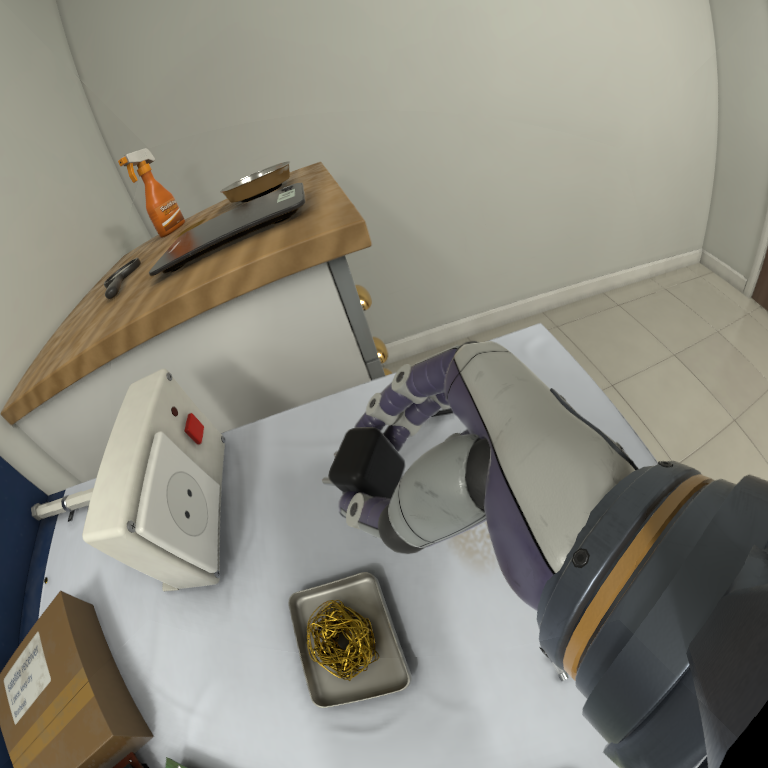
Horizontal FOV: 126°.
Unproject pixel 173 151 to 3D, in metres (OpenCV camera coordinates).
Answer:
(-0.642, -0.709, 0.759)

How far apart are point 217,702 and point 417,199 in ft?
4.192

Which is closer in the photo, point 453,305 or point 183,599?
point 183,599

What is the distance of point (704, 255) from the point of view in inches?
57.03

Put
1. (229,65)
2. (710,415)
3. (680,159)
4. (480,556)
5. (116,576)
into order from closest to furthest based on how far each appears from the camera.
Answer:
1. (480,556)
2. (116,576)
3. (229,65)
4. (710,415)
5. (680,159)

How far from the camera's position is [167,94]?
62.9 centimetres

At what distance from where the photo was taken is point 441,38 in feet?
2.257

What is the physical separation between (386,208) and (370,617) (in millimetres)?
1151

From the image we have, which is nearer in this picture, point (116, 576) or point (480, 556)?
point (480, 556)

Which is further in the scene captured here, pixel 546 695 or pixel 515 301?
pixel 515 301

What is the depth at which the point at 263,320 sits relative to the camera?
0.352 meters

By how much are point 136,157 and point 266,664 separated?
2.927 feet

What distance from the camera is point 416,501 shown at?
104 millimetres

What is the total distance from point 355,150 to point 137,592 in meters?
1.161

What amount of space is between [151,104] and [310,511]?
1187 mm

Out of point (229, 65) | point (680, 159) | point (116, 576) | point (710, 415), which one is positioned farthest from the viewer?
point (680, 159)

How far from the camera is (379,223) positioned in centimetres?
110.4

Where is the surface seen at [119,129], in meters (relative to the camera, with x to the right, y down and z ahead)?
(-0.811, -0.780, 0.640)

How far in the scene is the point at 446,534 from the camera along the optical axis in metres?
0.105

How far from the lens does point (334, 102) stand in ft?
2.609

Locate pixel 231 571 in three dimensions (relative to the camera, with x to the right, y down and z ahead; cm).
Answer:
(-12.4, 15.3, 23.7)

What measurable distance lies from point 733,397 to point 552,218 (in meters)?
1.077

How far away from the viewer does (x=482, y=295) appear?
139.9 cm
